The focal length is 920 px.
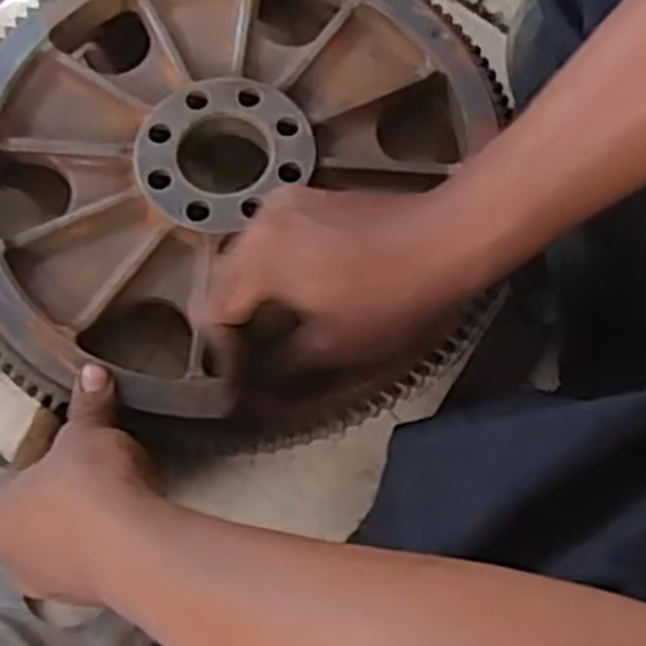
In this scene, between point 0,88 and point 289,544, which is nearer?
point 289,544

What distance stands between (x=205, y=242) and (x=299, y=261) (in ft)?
0.380

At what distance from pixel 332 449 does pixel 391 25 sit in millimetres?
253

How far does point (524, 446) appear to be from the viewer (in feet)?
1.167

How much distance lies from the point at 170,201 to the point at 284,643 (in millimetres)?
299

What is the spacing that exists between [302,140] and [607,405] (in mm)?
239

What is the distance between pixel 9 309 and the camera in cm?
47.2

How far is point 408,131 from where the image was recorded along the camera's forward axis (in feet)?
1.855

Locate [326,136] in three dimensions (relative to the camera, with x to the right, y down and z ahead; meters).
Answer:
(0.002, -0.106, 0.523)

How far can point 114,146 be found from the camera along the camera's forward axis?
51.7 centimetres

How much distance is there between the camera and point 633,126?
1.147ft

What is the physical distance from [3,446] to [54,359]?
2.62 inches

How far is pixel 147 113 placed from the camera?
20.59 inches

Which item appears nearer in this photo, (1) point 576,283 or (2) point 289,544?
(2) point 289,544

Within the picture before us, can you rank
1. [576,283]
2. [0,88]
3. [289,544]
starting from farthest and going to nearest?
[0,88], [576,283], [289,544]

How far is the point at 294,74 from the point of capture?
0.532 meters

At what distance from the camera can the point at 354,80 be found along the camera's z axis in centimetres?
53.8

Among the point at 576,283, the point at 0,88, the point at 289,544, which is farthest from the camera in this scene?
the point at 0,88

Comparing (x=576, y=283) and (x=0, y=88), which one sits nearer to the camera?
(x=576, y=283)

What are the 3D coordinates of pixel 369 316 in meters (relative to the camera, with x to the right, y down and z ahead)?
(0.020, -0.003, 0.394)

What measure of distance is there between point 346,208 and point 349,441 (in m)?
0.146

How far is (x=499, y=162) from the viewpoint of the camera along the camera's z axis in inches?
14.62

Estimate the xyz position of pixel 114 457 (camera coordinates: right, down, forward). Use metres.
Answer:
(-0.083, 0.054, 0.367)
